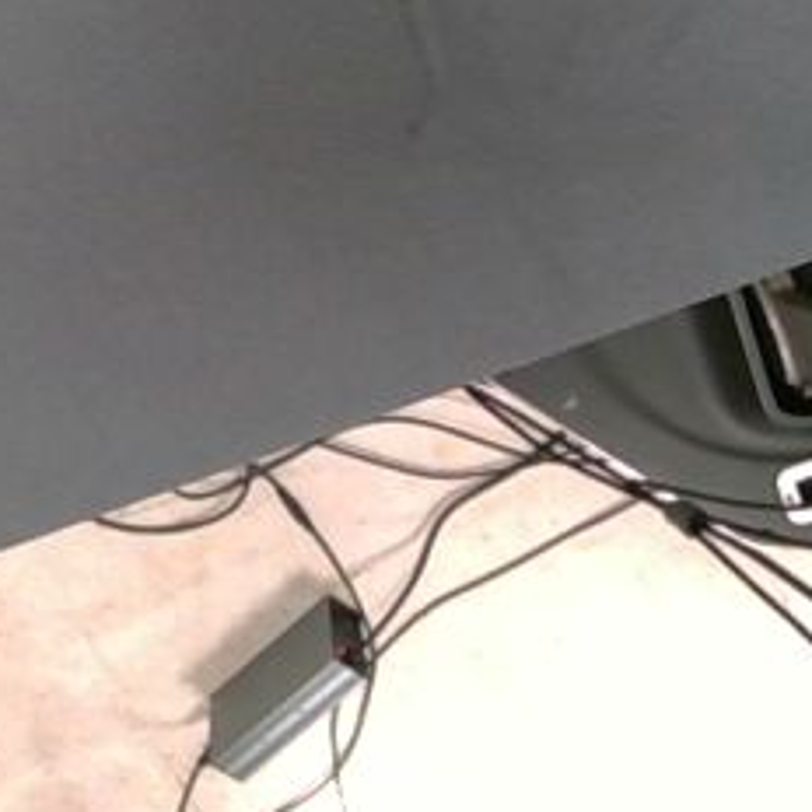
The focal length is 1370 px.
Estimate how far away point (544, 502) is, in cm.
148.3
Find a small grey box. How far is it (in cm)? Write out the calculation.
Position in the image: (302, 673)
Edge pixels: (207, 756), (360, 622)
Span in pixels = √((360 - 207)² + (756 - 622)²) = 203 px
Actual span ≈ 24.1 cm
Distance from the camera = focal length · actual span / span in pixels = 1370 · 24.1 / 203 = 162.6 cm
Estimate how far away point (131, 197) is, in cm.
28.8
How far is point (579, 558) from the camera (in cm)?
152.3
